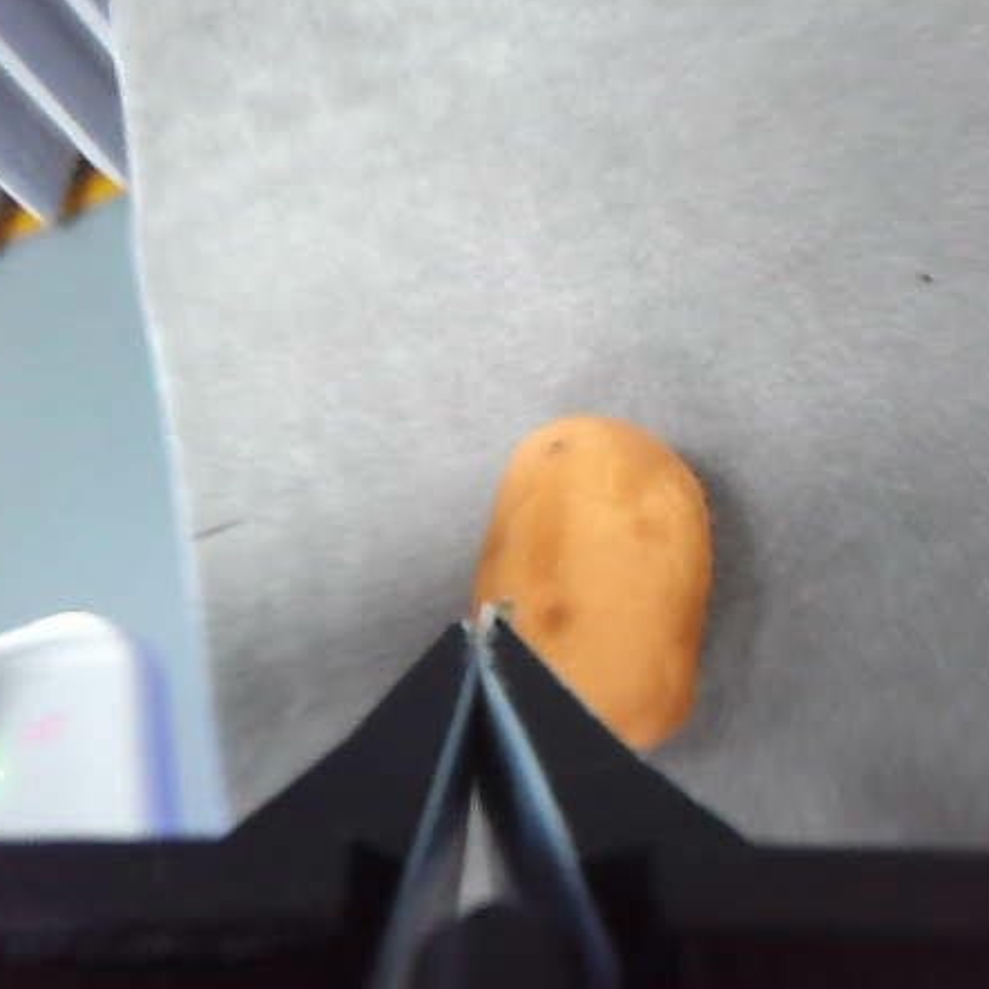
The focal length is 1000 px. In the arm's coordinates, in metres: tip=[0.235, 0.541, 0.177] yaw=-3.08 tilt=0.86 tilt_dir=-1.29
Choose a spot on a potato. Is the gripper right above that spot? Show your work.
Potato: at (601, 570)
Going straight down, the gripper lands at: (616, 802)
Error right in the picture ≈ 0.005 m
Error up in the picture ≈ 0.045 m
Picture right, in the arm's axes = (cos(yaw), sin(yaw)) = (cos(-3.08), sin(-3.08)) = (-0.998, -0.062)
Picture up, in the arm's axes = (-sin(yaw), cos(yaw)) = (0.062, -0.998)
Move = error right · picture right + error up · picture up = 0.005 · (-0.998, -0.062) + 0.045 · (0.062, -0.998) = (-0.002, -0.045) m
New position = tip + move = (0.235, 0.541) + (-0.002, -0.045) = (0.233, 0.496) m
Distance to move = √((-0.002)² + (-0.045)²) = 0.045 m
Lined up (within 0.02 m)? 0.045 ≥ 0.02, so no
